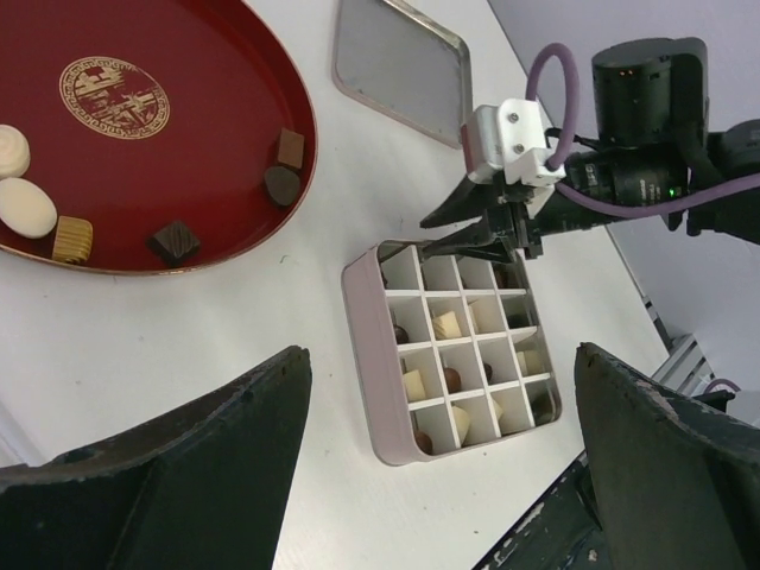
Q1. Confirm or deny: the chocolate at pixel (175,244) is wider than 1 centimetre.
a) Yes b) No
A1. a

Q2. please estimate depth for the red plate
a) 72.7 centimetres b) 40.2 centimetres
A2. b

Q3. Give me the range from the camera to the box.
a) 46.6 centimetres b) 24.8 centimetres
A3. a

Q4. How far would I have to move to get from the box at pixel (455,299) to the red plate at pixel (151,92) in a straight line?
a) 55.7 centimetres b) 29.9 centimetres
A4. b

Q5. Estimate how far from the lens the chocolate at pixel (175,244) is.
a) 118.0 centimetres b) 35.9 centimetres c) 53.4 centimetres d) 79.4 centimetres
A5. b

